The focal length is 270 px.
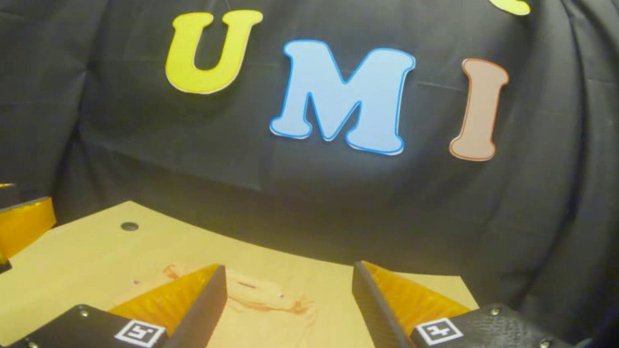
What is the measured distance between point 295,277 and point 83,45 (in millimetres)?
1159

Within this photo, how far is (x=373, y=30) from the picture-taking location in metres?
0.598

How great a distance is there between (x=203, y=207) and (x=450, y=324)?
74.0cm

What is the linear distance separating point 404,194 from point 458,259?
302 mm

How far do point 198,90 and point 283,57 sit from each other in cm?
26.2

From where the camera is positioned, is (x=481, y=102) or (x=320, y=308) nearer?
(x=320, y=308)

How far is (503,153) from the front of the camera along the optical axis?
58.6 cm

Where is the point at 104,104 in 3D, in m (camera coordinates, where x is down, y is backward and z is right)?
(-0.266, -0.697, -0.724)

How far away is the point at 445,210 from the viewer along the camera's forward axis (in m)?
0.639

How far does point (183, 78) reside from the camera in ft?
2.194

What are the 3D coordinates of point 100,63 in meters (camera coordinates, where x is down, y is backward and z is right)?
(-0.455, -0.668, -0.776)

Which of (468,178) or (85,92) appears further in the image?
(85,92)

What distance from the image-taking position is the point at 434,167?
2.042 ft

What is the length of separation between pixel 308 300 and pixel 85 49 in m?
1.198

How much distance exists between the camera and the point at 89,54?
2.129ft

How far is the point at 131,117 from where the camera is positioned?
2.293ft

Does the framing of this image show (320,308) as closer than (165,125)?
Yes

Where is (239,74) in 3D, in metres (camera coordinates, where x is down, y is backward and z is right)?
(-0.307, -0.657, -0.190)

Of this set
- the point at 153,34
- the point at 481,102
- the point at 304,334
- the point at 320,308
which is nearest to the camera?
the point at 304,334

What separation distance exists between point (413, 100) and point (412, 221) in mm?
354

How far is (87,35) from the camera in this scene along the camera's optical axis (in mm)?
590

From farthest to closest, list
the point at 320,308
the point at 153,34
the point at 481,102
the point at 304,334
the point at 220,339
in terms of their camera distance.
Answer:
the point at 153,34 → the point at 481,102 → the point at 320,308 → the point at 304,334 → the point at 220,339

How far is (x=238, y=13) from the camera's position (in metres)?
0.636
